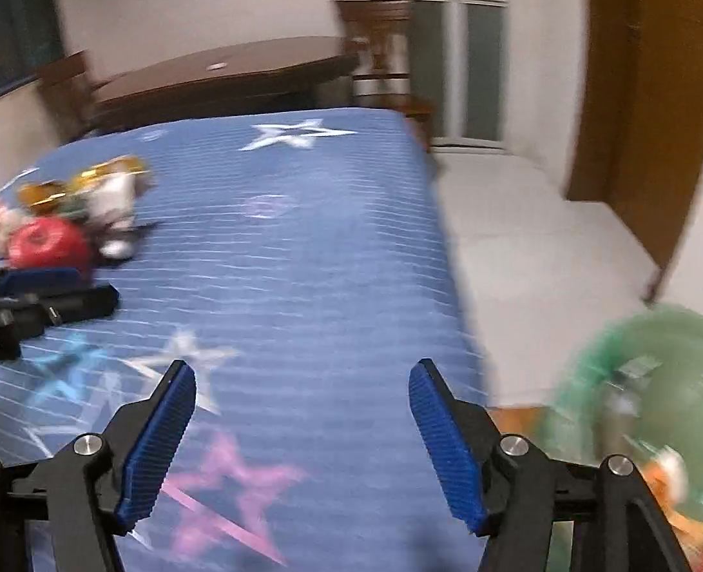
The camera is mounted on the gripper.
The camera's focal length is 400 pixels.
Depth estimate for the spot at (x=247, y=565), please. I need it in m. Reply in plain English. -> The camera is 0.138 metres from the spot at (x=247, y=565).
Is it the spot at (x=187, y=198) or the dark wooden table @ (x=232, y=73) that's closer to the camera? Reply in plain English. -> The spot at (x=187, y=198) is the nearer one.
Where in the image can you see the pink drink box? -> I can't spot any pink drink box.
